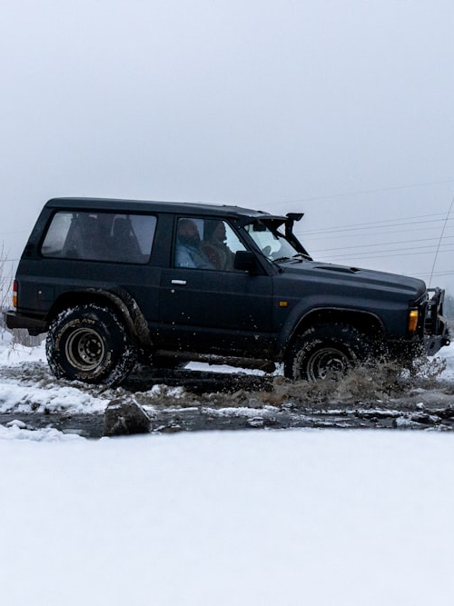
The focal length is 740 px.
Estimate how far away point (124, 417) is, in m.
5.848
